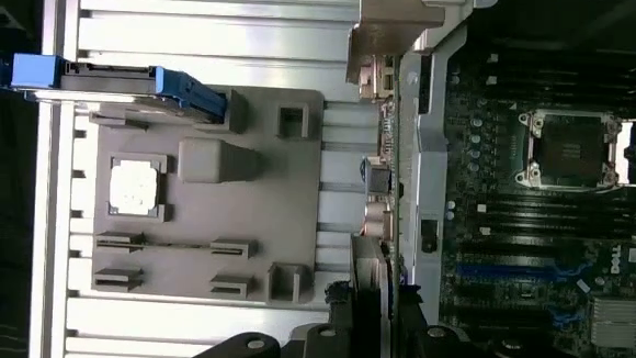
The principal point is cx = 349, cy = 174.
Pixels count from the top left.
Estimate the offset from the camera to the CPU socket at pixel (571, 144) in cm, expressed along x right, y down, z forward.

[20.8, -2.8, 40.2]

